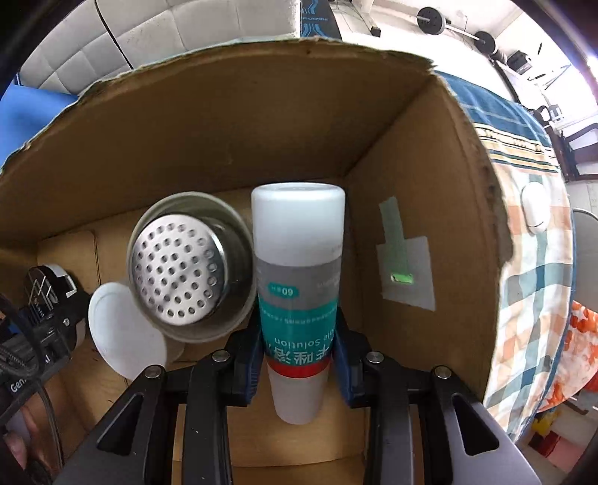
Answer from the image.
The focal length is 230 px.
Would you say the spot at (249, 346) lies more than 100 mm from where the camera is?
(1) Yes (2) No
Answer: (2)
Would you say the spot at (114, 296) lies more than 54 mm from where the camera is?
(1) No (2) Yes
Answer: (2)
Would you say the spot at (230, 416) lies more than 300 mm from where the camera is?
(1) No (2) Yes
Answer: (1)
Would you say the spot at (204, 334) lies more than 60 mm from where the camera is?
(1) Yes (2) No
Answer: (1)
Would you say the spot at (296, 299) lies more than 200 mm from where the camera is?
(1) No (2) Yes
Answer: (1)
